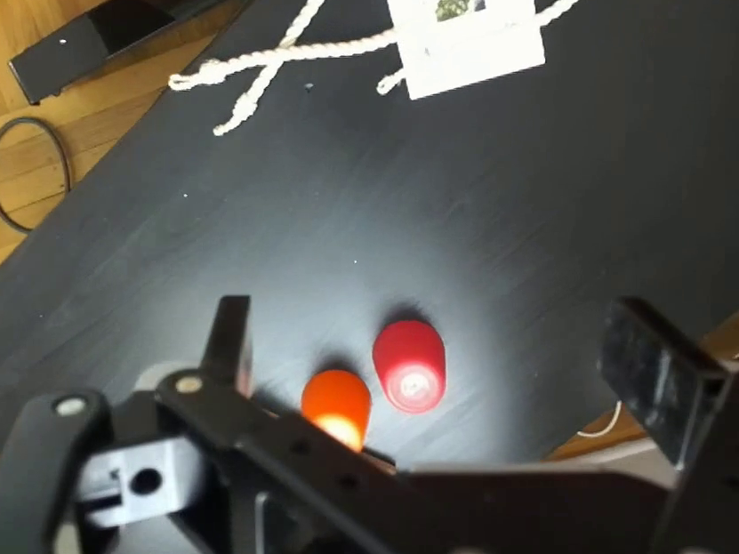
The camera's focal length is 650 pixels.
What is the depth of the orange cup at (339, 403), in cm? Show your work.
Actual size: about 7.5 cm
Endpoints: (307, 383), (368, 421)
Apparent size = sqrt((368 - 307)^2 + (421 - 383)^2) = 72 px
Distance = focal length * actual size / apparent size = 650 * 7.5 / 72 = 67.7 cm
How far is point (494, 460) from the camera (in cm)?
70.2
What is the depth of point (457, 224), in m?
0.654
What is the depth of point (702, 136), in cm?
62.1
